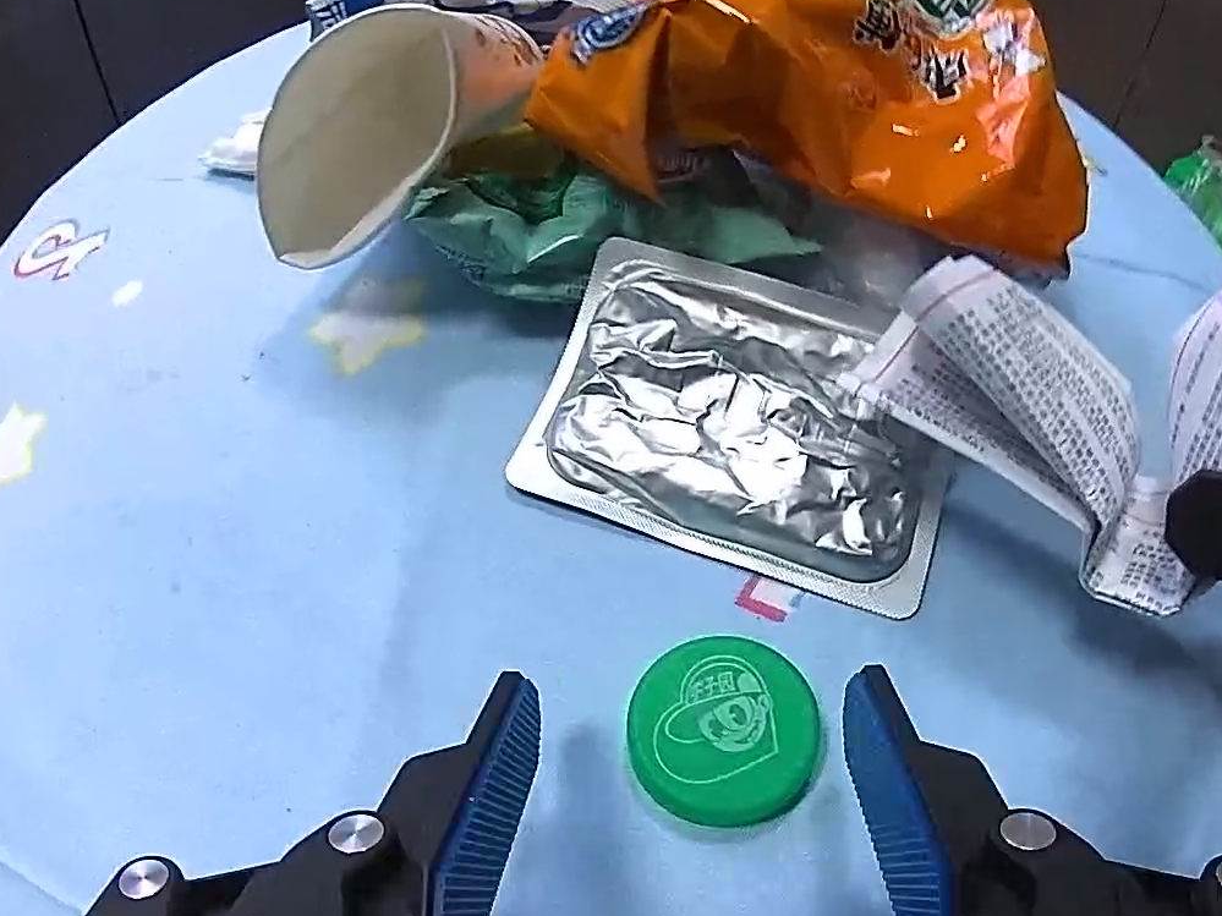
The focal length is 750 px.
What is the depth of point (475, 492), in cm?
16.9
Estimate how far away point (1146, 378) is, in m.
0.20
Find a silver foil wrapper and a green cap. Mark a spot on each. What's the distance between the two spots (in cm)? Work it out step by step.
Silver foil wrapper: pixel (697, 420), depth: about 16.8 cm
Green cap: pixel (724, 728), depth: about 13.3 cm
Offset in the image plane: about 6.0 cm
Depth offset = 16.8 - 13.3 = 3.5 cm
Distance = sqrt(offset in the image plane^2 + depth offset^2) = sqrt(6.0^2 + 3.5^2) = 6.9 cm
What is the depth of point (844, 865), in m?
0.13
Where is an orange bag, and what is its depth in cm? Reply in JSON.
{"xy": [908, 104], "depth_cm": 16.2}
